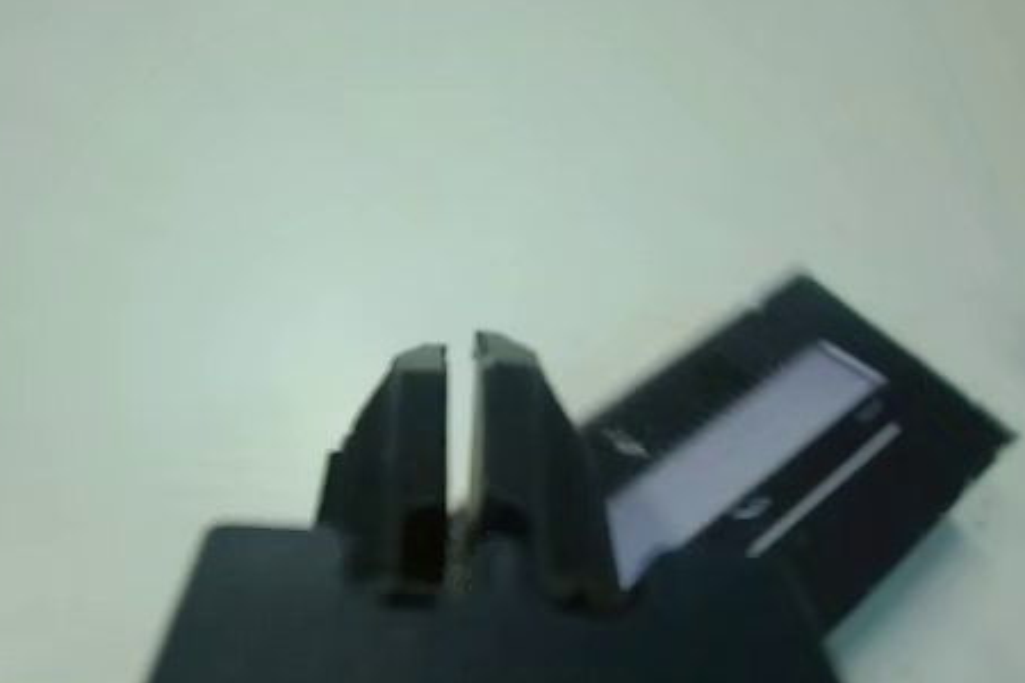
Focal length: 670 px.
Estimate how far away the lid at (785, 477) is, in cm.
12.7
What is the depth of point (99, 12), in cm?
26.1
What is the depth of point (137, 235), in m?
0.198
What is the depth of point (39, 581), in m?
0.143
